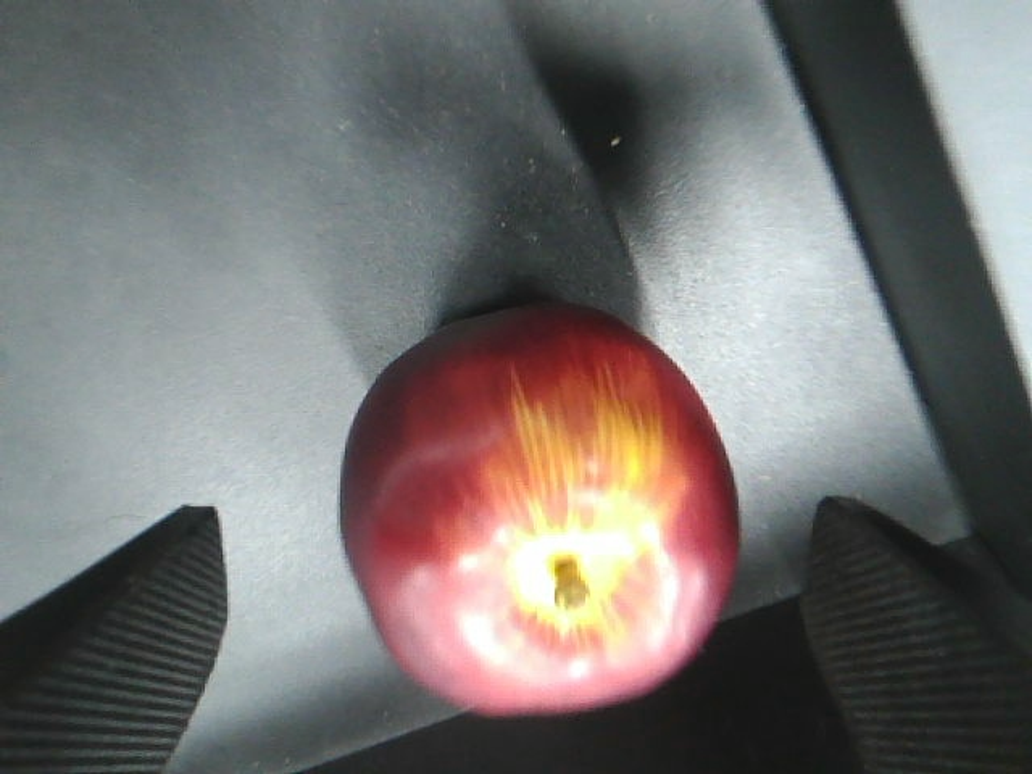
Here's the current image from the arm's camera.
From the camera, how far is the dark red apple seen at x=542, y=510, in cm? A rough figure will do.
approx. 12 cm
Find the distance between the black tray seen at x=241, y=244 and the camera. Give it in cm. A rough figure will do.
approx. 18 cm
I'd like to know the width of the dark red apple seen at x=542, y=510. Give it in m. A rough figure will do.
approx. 0.07 m
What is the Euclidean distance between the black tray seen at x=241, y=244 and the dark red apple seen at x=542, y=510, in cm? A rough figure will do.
approx. 10 cm
